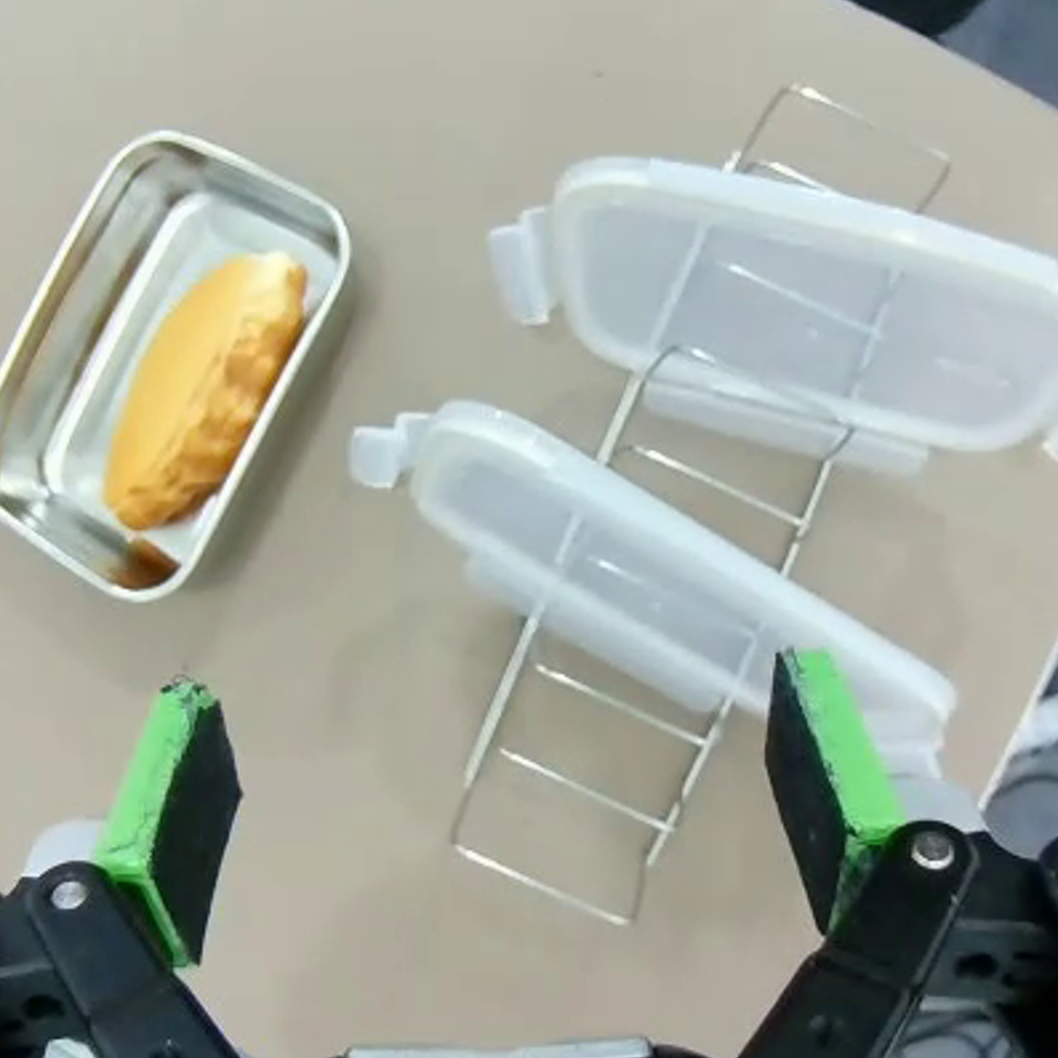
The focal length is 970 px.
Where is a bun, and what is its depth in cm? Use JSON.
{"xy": [206, 387], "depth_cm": 40.0}
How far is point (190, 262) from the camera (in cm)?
46.2
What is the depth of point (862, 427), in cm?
39.3
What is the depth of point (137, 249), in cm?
45.9
